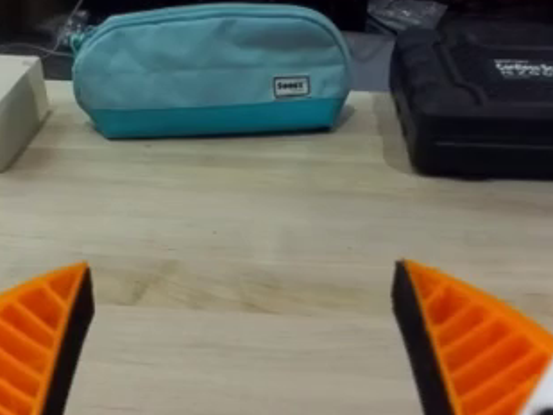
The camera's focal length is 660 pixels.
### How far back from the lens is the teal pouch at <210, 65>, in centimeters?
Somewhere near 54.8 centimeters.

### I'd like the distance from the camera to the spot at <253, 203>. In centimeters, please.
It's 49.2 centimeters away.

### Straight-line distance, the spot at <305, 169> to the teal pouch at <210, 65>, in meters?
Roughly 0.118 meters in a straight line.

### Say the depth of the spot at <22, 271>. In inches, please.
I'd say 16.5 inches.

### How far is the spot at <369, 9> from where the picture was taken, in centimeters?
Close to 149.6 centimeters.

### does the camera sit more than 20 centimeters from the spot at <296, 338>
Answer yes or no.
yes

